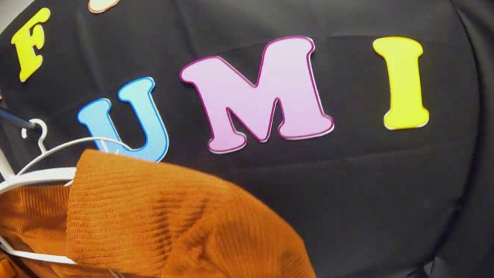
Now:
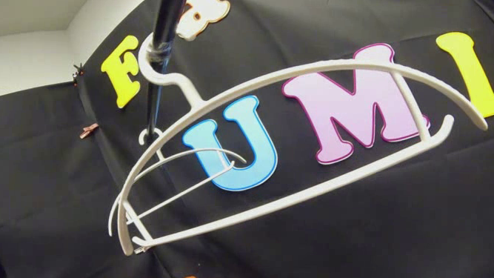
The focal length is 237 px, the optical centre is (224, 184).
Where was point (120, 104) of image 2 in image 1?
[22, 77]
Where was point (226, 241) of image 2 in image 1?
hidden
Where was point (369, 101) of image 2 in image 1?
[270, 95]
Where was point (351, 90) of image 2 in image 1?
[253, 82]
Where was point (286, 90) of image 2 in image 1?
[183, 75]
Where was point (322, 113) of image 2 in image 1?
[218, 102]
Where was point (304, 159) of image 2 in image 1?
[196, 147]
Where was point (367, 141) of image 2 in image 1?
[262, 135]
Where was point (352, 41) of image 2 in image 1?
[270, 30]
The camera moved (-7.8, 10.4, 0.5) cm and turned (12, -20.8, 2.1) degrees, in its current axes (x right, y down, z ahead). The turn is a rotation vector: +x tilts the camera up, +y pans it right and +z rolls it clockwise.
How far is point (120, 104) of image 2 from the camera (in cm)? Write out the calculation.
In image 1: (22, 77)
Lens distortion: too large to triangulate
Estimated depth ≈ 91.7 cm
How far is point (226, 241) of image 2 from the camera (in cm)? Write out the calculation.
In image 1: hidden, so can't triangulate
Estimated depth ≈ 92.4 cm
